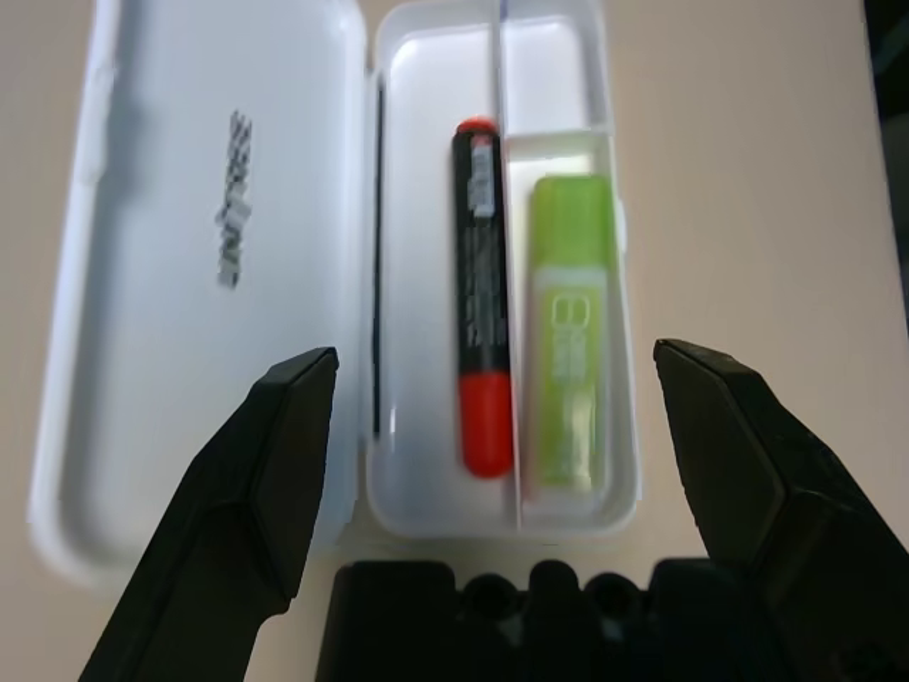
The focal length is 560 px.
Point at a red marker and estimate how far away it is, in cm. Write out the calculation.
Position in the image: (485, 361)
Opposite edges: (475, 118), (488, 476)
Size in the image = √((488 - 475)² + (476 - 118)²) = 358 px
Physical size ≈ 12.5 cm
Distance from the camera = focal length · physical size / size in the image = 560 · 12.5 / 358 = 19.6 cm
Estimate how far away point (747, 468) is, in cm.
8.5
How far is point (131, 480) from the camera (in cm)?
12.9
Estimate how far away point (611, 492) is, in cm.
18.1
